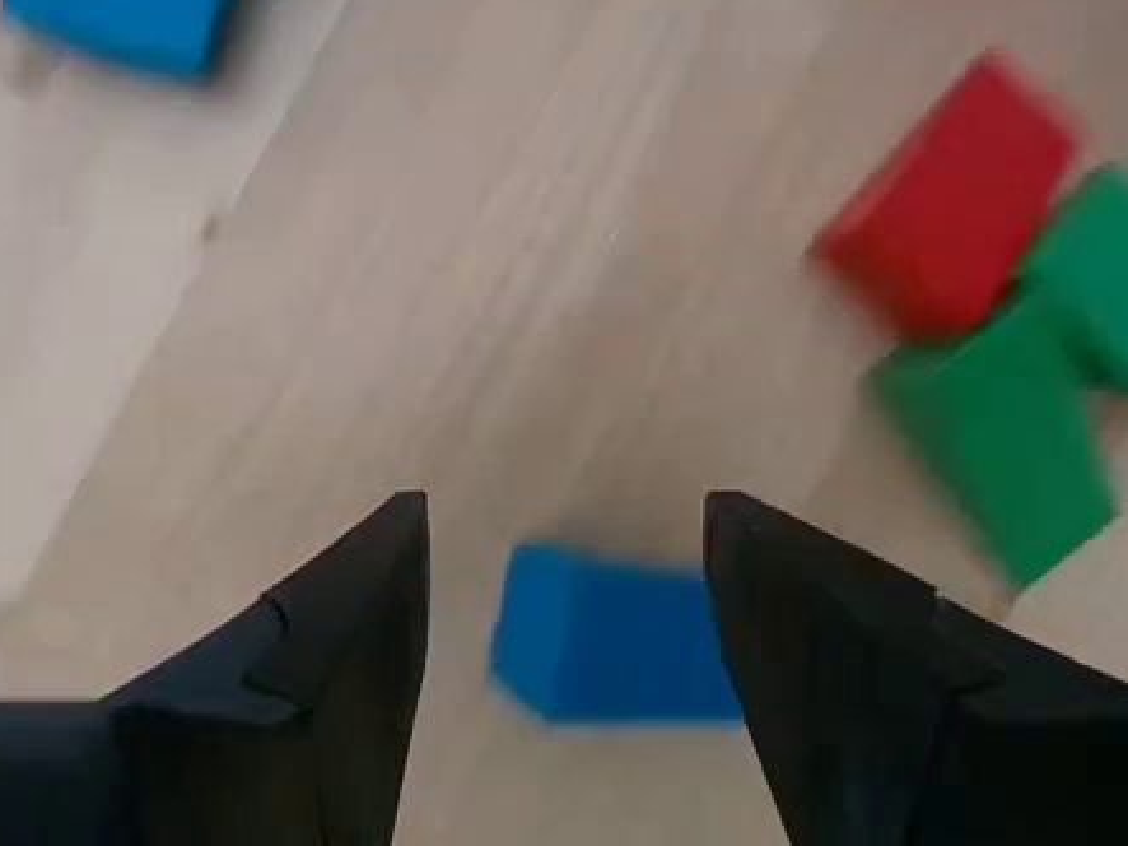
Operator: Tell me how wide the long green block at [981, 391] is. Give it in mm.
Robot: Around 32 mm across.
Operator: Please estimate how far the long green block at [981, 391] lies from the red block at [925, 243]. Give it in mm.
Robot: About 32 mm, straight-line.
